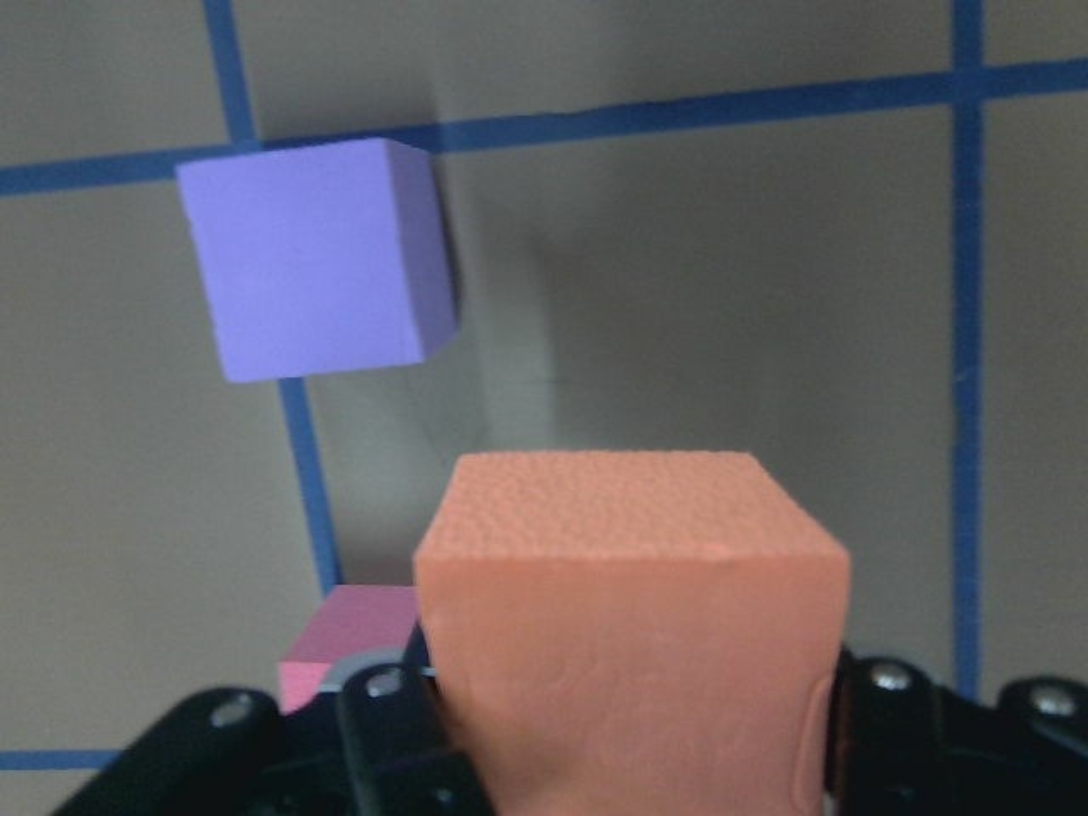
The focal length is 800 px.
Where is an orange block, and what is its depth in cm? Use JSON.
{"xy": [633, 612], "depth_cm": 10.7}
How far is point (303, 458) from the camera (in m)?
0.299
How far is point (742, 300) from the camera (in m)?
0.274
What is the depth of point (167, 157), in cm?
27.4
